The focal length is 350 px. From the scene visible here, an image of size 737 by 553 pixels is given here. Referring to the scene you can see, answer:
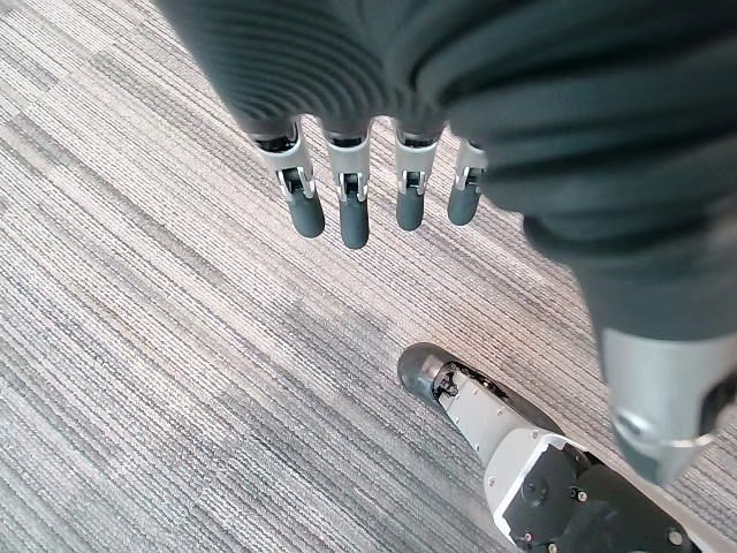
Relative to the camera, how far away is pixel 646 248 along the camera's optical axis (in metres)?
0.046

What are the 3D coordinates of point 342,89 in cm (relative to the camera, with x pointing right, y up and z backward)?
(-0.7, 4.0, -7.0)

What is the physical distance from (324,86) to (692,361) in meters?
0.077

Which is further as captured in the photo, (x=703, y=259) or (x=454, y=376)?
(x=454, y=376)

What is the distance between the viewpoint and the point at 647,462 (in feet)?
0.210

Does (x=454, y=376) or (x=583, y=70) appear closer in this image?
(x=583, y=70)

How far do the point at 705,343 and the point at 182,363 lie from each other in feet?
1.577

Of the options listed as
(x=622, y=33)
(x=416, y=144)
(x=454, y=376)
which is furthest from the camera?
(x=454, y=376)

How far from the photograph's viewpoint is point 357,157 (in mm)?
126

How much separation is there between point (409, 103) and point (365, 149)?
56mm

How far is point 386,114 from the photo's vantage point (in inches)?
3.20

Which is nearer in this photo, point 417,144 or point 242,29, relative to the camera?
point 242,29

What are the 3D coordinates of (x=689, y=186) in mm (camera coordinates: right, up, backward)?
(37, 12, -41)

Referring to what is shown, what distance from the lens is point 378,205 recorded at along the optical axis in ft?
1.572

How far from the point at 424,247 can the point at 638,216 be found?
1.391 ft

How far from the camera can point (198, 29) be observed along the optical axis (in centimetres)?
5.3

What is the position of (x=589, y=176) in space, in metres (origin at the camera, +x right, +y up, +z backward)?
(0.027, 0.014, -0.045)

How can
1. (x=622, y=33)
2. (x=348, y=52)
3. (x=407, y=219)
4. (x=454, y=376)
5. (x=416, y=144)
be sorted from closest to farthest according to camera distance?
1. (x=622, y=33)
2. (x=348, y=52)
3. (x=416, y=144)
4. (x=407, y=219)
5. (x=454, y=376)

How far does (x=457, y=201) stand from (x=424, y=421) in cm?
32.4

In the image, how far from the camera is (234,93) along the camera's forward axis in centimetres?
7.2

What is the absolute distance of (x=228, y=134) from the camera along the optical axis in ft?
1.630

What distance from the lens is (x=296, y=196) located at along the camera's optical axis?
14.1 centimetres
